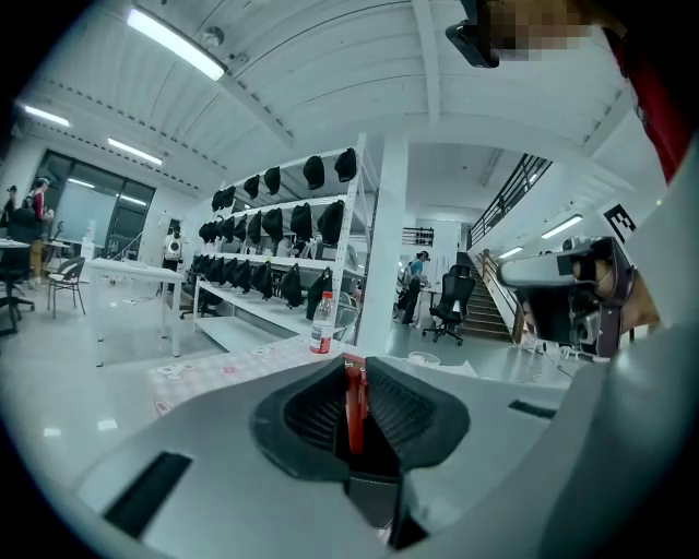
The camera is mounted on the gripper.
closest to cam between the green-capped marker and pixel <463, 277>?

not in view

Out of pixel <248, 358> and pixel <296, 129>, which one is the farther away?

pixel <296, 129>

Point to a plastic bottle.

<320, 322>

